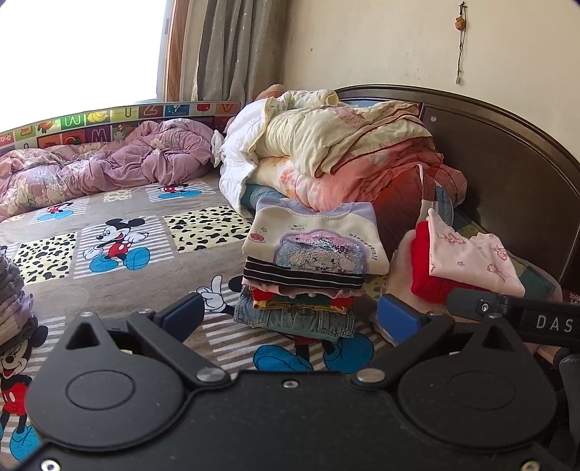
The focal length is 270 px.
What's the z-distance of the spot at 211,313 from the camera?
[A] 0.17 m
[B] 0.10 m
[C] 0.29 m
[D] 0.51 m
[D] 0.51 m
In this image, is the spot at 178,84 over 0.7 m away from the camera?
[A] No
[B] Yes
[B] Yes
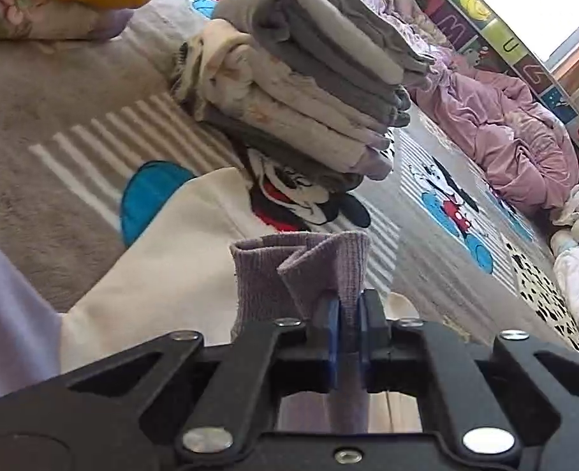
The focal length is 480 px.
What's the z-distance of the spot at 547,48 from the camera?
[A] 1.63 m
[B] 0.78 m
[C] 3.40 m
[A] 1.63 m
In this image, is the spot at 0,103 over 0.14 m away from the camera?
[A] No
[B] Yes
[B] Yes
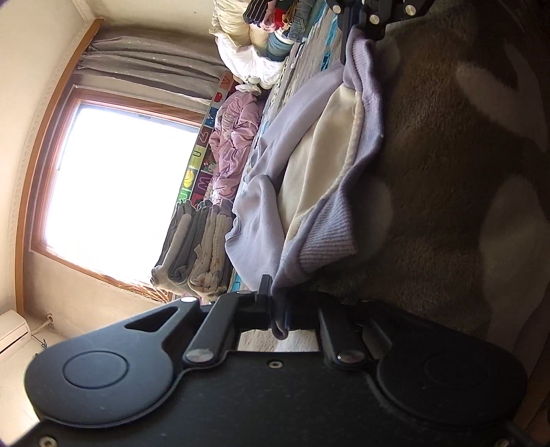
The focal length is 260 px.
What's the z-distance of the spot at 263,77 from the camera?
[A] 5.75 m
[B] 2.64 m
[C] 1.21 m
[C] 1.21 m
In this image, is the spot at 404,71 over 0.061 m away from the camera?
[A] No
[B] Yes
[B] Yes
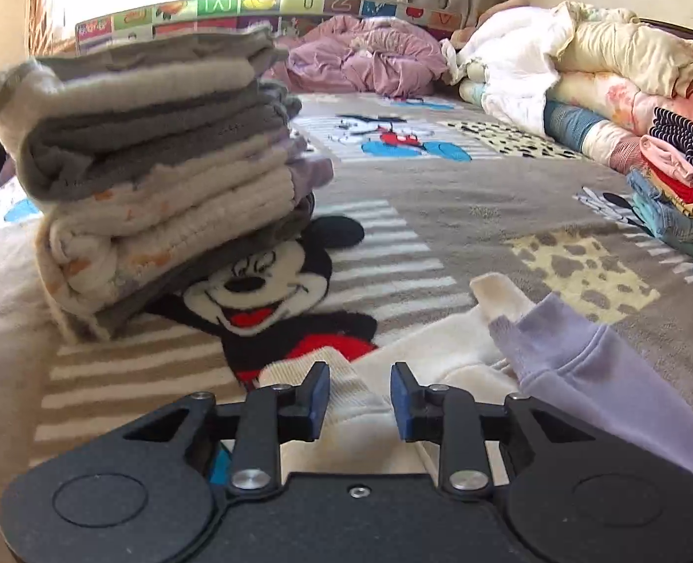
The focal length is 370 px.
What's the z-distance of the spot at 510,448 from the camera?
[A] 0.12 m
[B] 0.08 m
[B] 0.08 m
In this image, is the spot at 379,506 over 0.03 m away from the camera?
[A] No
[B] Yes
[B] Yes
